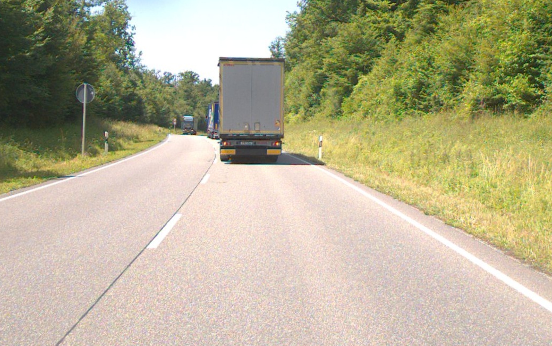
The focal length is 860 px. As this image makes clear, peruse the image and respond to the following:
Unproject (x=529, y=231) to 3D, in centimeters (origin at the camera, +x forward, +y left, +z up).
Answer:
(1303, -386, -85)

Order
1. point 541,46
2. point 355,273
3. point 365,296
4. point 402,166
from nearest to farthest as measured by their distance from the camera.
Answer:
point 365,296
point 355,273
point 402,166
point 541,46

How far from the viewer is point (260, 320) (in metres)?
6.82

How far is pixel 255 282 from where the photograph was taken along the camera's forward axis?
27.7 ft

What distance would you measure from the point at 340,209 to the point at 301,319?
354 inches

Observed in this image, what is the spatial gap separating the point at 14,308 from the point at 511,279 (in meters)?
4.79

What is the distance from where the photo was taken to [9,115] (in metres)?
48.3

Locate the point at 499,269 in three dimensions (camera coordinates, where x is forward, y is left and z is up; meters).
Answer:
(9.35, -2.43, -0.99)

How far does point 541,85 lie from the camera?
3156cm

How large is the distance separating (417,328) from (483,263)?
345 cm

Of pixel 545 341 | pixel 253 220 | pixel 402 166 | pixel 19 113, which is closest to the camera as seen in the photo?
pixel 545 341

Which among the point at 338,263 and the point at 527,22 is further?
the point at 527,22

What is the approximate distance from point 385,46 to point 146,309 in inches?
2423

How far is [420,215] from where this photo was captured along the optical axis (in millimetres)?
14759

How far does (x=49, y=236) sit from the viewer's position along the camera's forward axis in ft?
39.1

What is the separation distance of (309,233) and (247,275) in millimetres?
3419

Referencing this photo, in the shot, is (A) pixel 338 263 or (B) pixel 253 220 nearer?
(A) pixel 338 263

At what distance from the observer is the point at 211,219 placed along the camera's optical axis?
13.9 m

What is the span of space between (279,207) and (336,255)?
604 cm

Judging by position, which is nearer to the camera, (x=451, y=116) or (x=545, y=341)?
(x=545, y=341)

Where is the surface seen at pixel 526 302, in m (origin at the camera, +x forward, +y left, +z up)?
(7.58, -2.20, -1.08)

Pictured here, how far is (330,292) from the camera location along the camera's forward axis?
7.94 m

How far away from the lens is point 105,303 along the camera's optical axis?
24.3 feet
